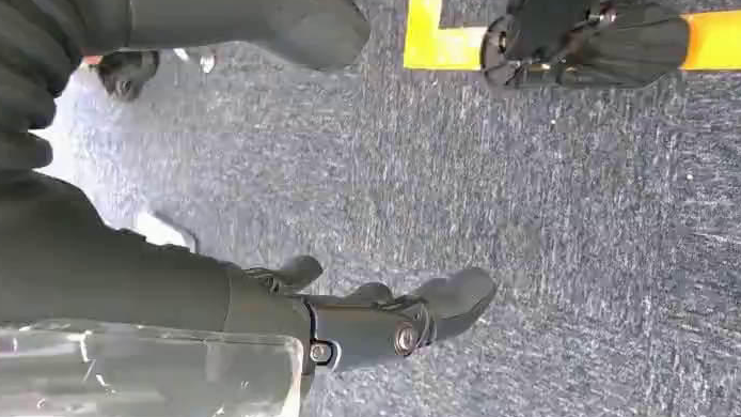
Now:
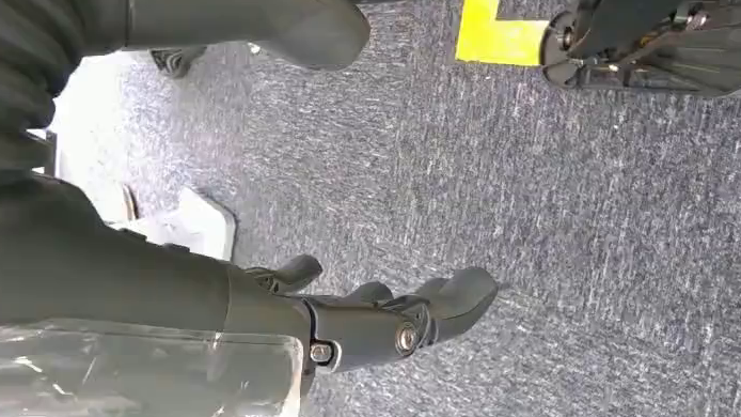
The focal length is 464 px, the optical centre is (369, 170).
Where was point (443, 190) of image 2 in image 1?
[400, 194]
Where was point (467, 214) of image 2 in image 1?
[423, 215]
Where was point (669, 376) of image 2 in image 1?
[617, 350]
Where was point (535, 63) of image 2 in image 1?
[477, 67]
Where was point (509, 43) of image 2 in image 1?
[453, 49]
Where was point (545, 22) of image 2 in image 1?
[483, 29]
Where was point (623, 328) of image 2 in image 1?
[573, 309]
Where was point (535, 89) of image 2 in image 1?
[479, 91]
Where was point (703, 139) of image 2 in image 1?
[629, 128]
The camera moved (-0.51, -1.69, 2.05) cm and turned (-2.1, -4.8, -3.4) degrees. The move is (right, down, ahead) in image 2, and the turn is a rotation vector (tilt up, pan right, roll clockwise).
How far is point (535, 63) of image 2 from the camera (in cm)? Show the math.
Match in image 1: (477, 67)
Lens distortion: small
Without the rotation = (477, 67) rotated by (2.1, 4.8, 3.4) degrees = (527, 54)
Shift in y = 54 − 63 = -9 px, too small to triangulate
Depth ≈ 63.1 cm
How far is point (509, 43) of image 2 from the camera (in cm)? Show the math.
Match in image 1: (453, 49)
Lens distortion: small
Without the rotation = (453, 49) rotated by (2.1, 4.8, 3.4) degrees = (503, 35)
Shift in y = 35 − 43 = -8 px, too small to triangulate
Depth ≈ 65.5 cm
